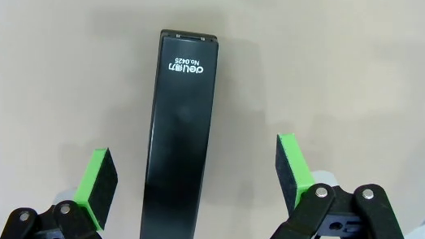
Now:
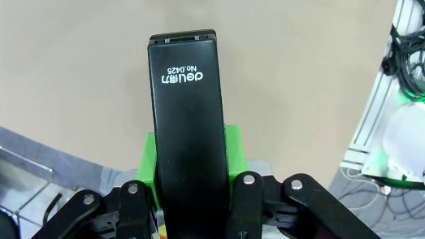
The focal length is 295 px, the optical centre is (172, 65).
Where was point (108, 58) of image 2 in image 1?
[16, 54]
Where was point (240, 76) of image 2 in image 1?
[297, 34]
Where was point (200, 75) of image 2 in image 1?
moved
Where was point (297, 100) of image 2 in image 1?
[399, 62]
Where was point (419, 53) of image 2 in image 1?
out of view
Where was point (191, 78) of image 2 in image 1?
moved
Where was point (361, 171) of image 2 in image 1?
out of view
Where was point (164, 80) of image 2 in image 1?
moved
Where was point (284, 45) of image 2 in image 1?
out of view
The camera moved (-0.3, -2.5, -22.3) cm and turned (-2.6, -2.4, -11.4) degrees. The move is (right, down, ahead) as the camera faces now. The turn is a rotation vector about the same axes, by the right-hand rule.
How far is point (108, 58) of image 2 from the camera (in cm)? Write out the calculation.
In image 1: (16, 54)
Lens distortion: too large to triangulate
Depth ≈ 40.4 cm
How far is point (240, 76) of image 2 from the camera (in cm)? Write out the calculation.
In image 1: (297, 34)
Lens distortion: too large to triangulate
Depth ≈ 39.1 cm
